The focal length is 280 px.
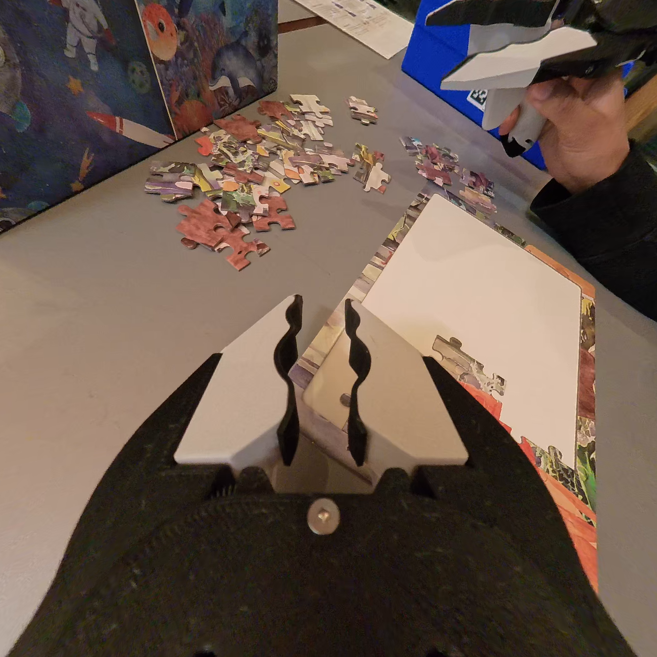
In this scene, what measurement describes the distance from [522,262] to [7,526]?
40.0 cm

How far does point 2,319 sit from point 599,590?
0.358 metres

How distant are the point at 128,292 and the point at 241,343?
0.109m

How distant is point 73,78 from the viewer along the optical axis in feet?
0.504

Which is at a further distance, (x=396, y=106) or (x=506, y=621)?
(x=396, y=106)

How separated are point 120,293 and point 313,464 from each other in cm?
14.8

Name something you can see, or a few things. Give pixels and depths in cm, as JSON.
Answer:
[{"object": "blue box", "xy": [437, 53], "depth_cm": 38.5}, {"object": "tall illustrated puzzle box", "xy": [106, 71], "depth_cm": 16.5}, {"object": "puzzle tray", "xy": [462, 277], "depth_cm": 25.0}]

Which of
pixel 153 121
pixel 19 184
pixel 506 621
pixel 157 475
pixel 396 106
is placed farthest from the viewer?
pixel 396 106

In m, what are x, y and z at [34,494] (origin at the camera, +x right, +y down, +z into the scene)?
(-0.122, 0.069, 0.115)

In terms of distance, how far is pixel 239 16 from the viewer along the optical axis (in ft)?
0.736

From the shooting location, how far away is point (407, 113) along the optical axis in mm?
366

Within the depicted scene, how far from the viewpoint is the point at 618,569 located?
0.168 m

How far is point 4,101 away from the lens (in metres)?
0.135

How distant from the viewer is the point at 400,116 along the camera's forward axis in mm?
356

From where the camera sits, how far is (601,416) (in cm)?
22.1

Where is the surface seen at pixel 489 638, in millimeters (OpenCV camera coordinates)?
(22, 43, 38)

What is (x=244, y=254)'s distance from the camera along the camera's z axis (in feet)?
0.642

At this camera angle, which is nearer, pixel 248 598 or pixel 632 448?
pixel 248 598
